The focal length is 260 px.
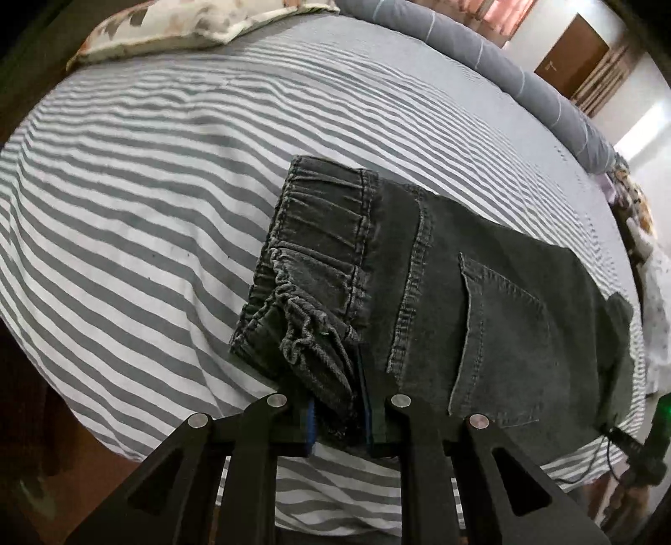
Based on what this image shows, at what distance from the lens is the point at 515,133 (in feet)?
1.330

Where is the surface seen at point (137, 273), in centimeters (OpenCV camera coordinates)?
(-13.2, -0.6, 13.3)

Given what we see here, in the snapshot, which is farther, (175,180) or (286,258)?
(175,180)

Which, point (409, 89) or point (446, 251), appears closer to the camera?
point (446, 251)

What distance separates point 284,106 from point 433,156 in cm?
16.7

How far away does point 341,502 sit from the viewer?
11.7 cm

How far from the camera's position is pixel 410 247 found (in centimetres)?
15.1

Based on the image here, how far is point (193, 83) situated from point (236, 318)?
29.0 centimetres

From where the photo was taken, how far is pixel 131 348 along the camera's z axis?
0.119 metres

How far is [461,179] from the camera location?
246mm

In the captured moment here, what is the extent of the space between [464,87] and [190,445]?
72.2cm

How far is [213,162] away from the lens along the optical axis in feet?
0.563

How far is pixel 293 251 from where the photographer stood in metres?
0.125

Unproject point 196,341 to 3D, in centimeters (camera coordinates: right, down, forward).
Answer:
(-8.1, 3.4, 13.1)

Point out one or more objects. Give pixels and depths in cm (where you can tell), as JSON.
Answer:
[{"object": "striped bed", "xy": [146, 201], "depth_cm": 14.8}, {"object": "back pocket", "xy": [498, 330]}, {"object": "gathered elastic waistband", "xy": [323, 234], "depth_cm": 13.5}]

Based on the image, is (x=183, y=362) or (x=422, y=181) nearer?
(x=183, y=362)

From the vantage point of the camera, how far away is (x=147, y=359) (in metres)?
0.120

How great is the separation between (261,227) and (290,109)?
0.483 ft
